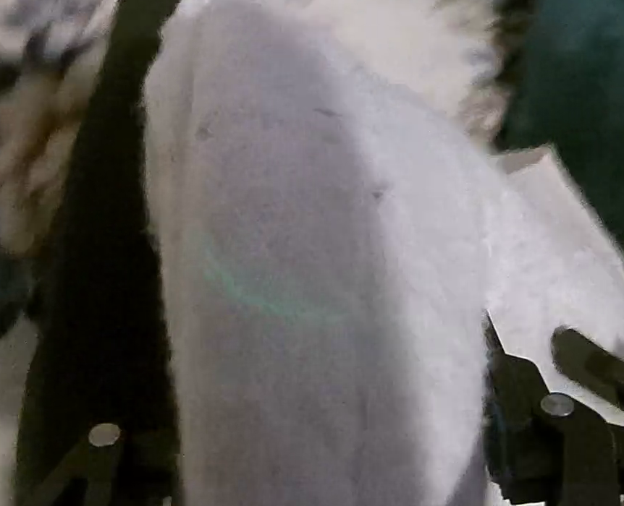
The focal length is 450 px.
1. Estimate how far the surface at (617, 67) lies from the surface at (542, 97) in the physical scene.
9.0 cm
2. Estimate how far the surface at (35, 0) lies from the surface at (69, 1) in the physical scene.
1.5 cm
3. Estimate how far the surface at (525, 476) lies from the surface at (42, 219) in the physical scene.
15.5 cm
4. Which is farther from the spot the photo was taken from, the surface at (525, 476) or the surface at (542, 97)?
the surface at (542, 97)
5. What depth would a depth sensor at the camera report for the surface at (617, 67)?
31.0 cm
